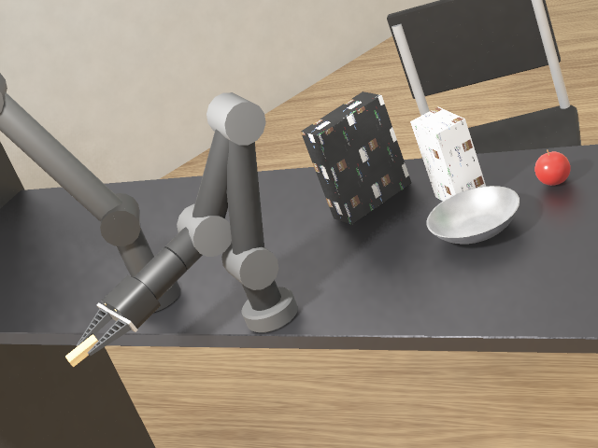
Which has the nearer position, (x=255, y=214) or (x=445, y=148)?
(x=255, y=214)

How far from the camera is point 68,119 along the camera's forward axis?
4905 millimetres

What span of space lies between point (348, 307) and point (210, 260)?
415 millimetres

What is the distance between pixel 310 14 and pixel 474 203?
11.085ft

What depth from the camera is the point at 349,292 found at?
2111 mm

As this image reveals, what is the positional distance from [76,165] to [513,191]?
30.21 inches

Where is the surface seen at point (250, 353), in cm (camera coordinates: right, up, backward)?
(-14.7, -39.5, -376.1)

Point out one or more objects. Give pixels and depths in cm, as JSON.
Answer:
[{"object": "block", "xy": [81, 351], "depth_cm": 197.4}, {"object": "box", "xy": [448, 153], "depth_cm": 216.9}]

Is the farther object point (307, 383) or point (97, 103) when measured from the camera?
point (97, 103)

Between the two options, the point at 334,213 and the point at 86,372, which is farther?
the point at 86,372

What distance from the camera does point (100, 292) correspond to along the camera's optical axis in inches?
95.83

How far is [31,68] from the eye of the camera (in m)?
4.774

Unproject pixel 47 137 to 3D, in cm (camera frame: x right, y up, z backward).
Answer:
(-43.8, 15.0, -214.4)

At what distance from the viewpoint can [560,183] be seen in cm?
217.4

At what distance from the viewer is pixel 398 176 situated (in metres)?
2.360

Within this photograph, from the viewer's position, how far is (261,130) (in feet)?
6.462

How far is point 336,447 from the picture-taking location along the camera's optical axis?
322.1 cm

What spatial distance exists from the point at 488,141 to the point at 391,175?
1.113m
